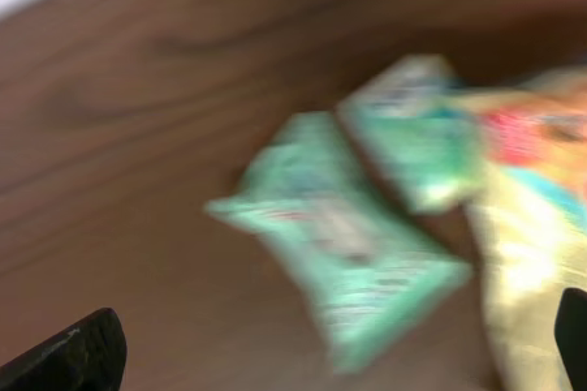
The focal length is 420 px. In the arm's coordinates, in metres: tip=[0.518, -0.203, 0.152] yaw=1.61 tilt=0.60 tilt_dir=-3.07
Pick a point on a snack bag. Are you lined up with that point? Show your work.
Snack bag: pixel (372, 273)
Going straight down, the gripper lands at: (335, 291)
Error right in the picture ≈ 0.019 m
Error up in the picture ≈ 0.009 m
Picture right, in the arm's axes = (cos(yaw), sin(yaw)) = (cos(1.61), sin(1.61)) = (-0.039, 0.999)
Picture up, in the arm's axes = (-sin(yaw), cos(yaw)) = (-0.999, -0.039)
Move = error right × picture right + error up × picture up = 0.019 × (-0.039, 0.999) + 0.009 × (-0.999, -0.039) = (-0.010, 0.019) m
Target = tip + move = (0.518, -0.203) + (-0.010, 0.019) = (0.508, -0.184) m
Distance to move = √((-0.010)² + 0.019²) = 0.021 m
Lined up (within 0.02 m)? 0.021 ≥ 0.02, so no
